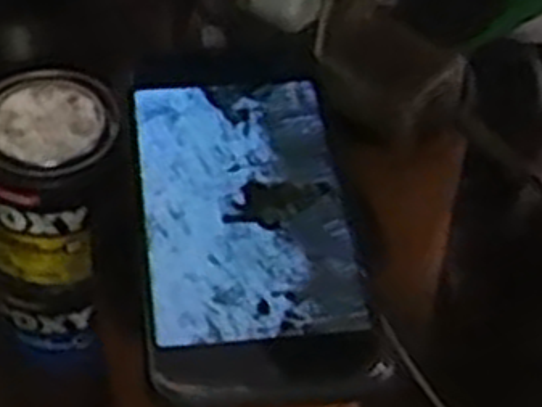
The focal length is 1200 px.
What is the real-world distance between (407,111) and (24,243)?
7.13 inches

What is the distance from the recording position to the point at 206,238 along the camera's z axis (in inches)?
16.15

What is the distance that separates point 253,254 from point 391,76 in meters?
0.135

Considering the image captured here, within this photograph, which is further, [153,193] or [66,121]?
[66,121]

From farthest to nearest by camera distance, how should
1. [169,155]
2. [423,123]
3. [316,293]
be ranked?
1. [423,123]
2. [169,155]
3. [316,293]

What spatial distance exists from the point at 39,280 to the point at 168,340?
0.194 metres

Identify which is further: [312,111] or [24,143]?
[24,143]

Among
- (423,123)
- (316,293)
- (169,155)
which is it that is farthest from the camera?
(423,123)

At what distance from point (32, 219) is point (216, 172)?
0.129 meters

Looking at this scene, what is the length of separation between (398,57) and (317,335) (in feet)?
0.532

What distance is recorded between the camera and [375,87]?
19.96 inches

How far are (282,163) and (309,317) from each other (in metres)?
0.071

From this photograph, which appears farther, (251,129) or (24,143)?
(24,143)

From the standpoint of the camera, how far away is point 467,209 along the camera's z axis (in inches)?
25.40

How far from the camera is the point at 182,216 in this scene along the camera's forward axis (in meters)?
0.418

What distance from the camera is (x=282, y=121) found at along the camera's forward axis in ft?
1.482

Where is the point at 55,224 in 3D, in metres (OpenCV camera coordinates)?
(-0.095, 0.009, 0.529)

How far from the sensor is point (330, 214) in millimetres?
420

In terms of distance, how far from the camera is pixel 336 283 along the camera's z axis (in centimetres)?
39.8

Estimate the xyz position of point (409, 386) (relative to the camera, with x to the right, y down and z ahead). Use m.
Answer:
(0.061, 0.081, 0.530)

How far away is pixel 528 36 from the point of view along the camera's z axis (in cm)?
65.2

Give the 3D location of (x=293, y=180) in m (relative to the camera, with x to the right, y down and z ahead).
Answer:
(0.008, -0.008, 0.431)

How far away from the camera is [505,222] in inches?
25.14
